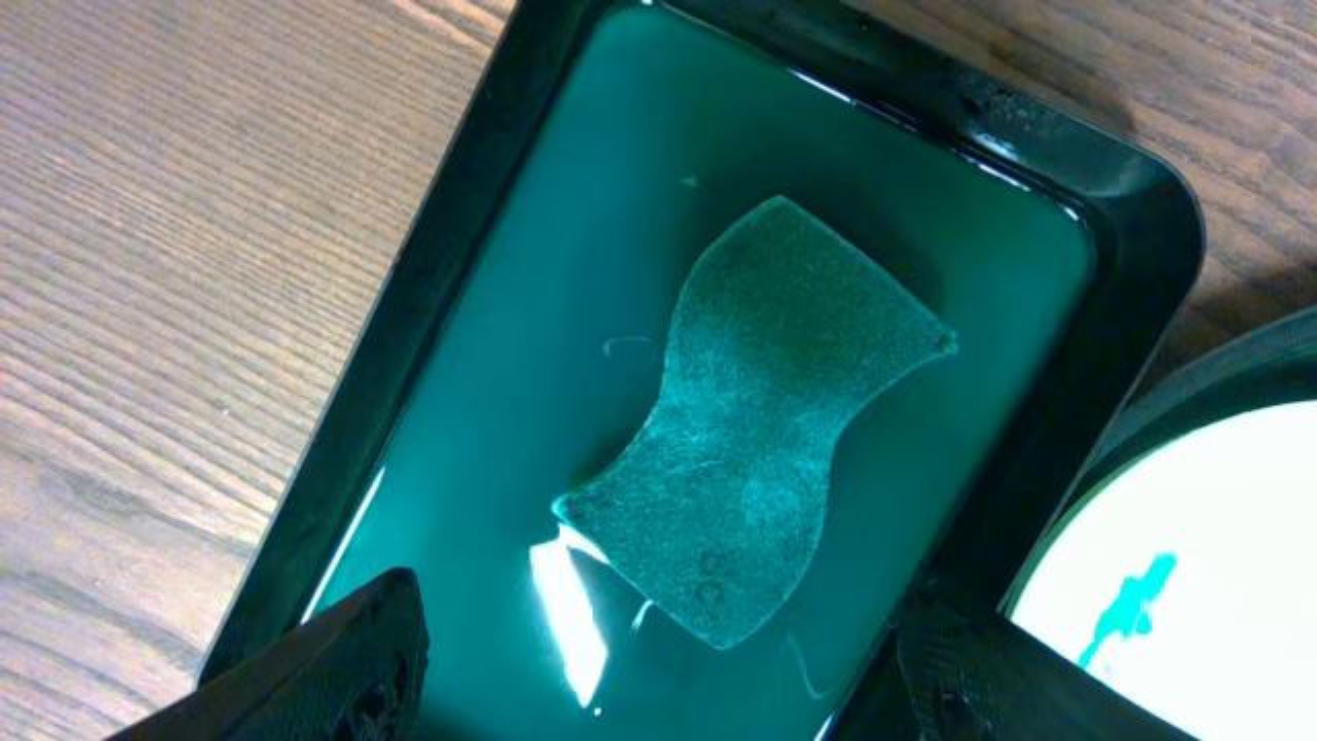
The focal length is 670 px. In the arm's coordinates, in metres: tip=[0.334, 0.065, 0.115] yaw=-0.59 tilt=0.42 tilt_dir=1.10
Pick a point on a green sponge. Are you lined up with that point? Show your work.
Green sponge: at (803, 330)
Where the gripper would land: (677, 477)
Error right in the image ≈ 0.035 m
Error up in the image ≈ 0.043 m
Image right, in the arm's axes = (cos(yaw), sin(yaw)) = (cos(-0.59), sin(-0.59)) = (0.831, -0.556)
Image up, in the arm's axes = (-sin(yaw), cos(yaw)) = (0.556, 0.831)
Move = error right × image right + error up × image up = 0.035 × (0.831, -0.556) + 0.043 × (0.556, 0.831) = (0.053, 0.016) m
Target = tip + move = (0.334, 0.065) + (0.053, 0.016) = (0.387, 0.081) m
Length of the move = √(0.053² + 0.016²) = 0.055 m
Lined up (within 0.02 m)? 0.055 ≥ 0.02, so no
